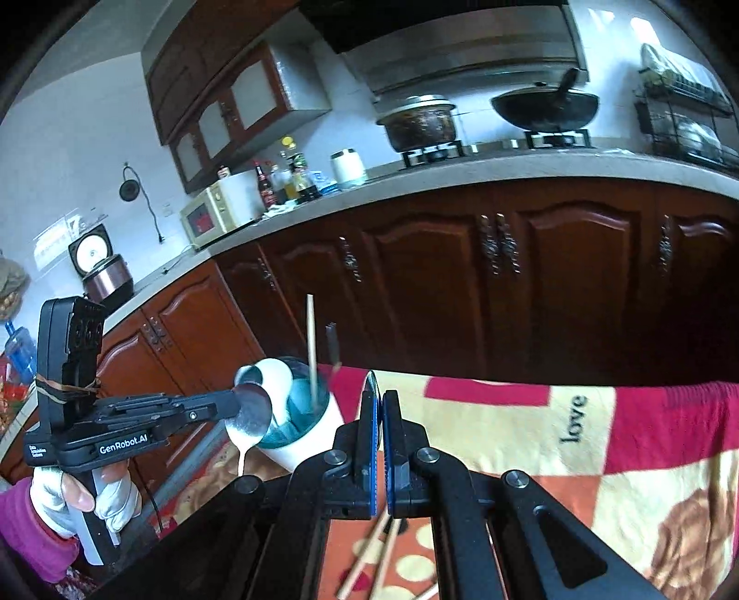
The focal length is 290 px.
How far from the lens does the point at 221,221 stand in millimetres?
1247

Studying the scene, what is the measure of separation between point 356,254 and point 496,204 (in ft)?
1.348

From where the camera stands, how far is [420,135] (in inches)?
25.67

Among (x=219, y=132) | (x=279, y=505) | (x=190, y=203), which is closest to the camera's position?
(x=279, y=505)

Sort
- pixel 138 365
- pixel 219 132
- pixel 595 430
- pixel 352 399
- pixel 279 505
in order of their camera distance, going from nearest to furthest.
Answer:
pixel 279 505 < pixel 595 430 < pixel 352 399 < pixel 138 365 < pixel 219 132

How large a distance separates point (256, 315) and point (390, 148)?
96.6cm

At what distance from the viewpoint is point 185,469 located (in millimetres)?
1048

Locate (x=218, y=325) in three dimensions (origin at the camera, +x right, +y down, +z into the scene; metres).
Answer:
(-0.728, -0.014, 1.215)

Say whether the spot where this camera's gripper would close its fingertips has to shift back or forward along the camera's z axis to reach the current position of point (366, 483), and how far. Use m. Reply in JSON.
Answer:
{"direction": "back", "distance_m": 0.058}

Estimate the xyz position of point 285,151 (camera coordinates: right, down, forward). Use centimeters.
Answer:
(-36.8, -74.8, 99.8)

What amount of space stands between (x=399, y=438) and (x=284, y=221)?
870 millimetres

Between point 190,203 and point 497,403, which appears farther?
point 190,203

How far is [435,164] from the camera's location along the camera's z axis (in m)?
0.595

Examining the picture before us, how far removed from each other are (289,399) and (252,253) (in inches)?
32.68

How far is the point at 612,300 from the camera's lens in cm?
49.6

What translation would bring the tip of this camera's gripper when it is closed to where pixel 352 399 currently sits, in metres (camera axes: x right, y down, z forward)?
(-0.031, 0.068, 0.284)

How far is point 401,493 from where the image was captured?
68 mm

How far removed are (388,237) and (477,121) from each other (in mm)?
667

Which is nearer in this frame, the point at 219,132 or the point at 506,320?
the point at 506,320

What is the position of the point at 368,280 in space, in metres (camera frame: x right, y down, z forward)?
(-0.012, -0.140, 0.832)

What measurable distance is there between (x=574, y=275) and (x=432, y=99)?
0.591 metres

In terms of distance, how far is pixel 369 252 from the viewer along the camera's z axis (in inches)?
30.31

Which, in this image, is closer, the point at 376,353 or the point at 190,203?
the point at 376,353

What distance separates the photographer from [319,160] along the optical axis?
1231 millimetres

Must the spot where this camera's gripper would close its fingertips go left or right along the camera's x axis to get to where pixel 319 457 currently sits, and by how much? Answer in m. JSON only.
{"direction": "left", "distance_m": 0.017}

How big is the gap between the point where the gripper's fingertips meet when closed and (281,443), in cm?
19.0

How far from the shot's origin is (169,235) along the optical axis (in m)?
1.362
